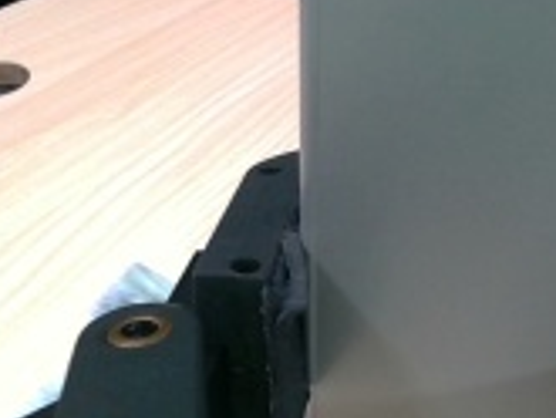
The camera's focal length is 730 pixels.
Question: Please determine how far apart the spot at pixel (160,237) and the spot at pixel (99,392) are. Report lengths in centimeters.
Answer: 34.4 centimeters

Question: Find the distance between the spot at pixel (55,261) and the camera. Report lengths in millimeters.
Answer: 396 millimeters

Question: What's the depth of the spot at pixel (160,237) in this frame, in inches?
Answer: 16.1 inches

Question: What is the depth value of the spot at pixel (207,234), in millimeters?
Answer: 409 millimeters

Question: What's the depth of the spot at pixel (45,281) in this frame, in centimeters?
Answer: 38.5 centimeters

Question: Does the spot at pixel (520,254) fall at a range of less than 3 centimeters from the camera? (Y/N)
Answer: N

